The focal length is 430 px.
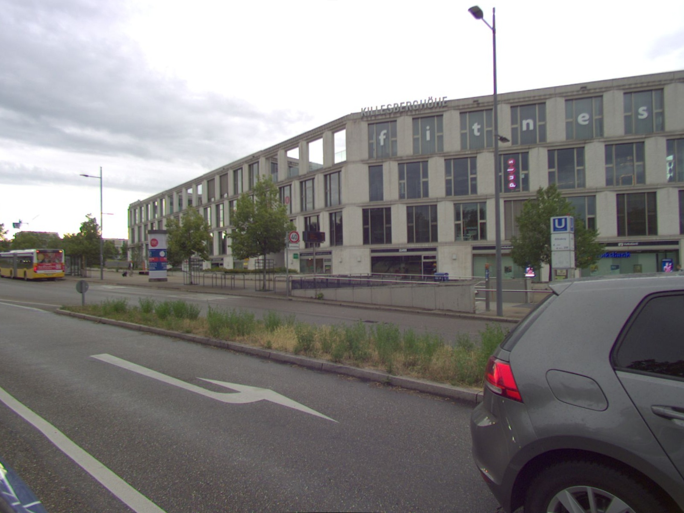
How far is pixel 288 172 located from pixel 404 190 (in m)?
19.0

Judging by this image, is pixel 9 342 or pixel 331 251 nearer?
pixel 9 342

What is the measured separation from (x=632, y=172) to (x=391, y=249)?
20.3 metres

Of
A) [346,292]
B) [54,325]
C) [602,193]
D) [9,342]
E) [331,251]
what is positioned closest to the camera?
[9,342]

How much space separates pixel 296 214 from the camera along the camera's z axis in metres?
47.2

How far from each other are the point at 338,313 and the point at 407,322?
3335 millimetres

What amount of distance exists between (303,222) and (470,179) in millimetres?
17981

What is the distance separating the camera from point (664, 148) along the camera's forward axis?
110 feet

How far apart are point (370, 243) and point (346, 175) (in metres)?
6.71

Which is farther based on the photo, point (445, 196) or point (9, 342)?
point (445, 196)

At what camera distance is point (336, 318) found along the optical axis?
14.4 metres

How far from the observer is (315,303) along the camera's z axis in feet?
62.1

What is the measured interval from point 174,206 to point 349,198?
45.6 meters

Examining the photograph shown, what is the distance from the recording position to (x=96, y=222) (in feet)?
149

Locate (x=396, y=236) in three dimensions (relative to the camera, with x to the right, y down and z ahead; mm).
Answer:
(5051, -1792, 39303)

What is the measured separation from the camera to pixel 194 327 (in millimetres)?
9374

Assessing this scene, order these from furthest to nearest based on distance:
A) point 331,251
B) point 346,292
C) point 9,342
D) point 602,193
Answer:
point 331,251, point 602,193, point 346,292, point 9,342

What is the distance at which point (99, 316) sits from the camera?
1146 cm

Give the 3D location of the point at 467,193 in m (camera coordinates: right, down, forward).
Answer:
(11.19, -5.44, 38.11)

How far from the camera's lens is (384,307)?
56.3 feet

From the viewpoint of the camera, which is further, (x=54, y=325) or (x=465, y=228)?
(x=465, y=228)

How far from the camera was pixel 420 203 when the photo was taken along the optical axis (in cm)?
3892

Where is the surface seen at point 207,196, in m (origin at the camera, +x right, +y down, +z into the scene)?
(-20.53, -8.99, 65.13)
